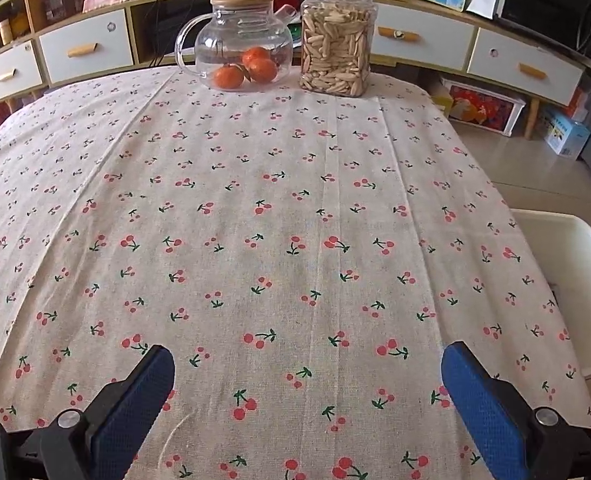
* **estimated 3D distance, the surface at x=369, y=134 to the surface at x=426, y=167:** 7.4 centimeters
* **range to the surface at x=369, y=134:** 34.6 centimeters
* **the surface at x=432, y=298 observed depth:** 21.1 centimeters
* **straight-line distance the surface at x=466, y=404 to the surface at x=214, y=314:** 15.8 centimeters
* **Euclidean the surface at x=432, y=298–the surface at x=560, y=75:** 118.8 centimeters
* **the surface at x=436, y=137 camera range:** 36.4 centimeters
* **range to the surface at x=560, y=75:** 78.2 centimeters
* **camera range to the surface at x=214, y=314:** 20.3 centimeters
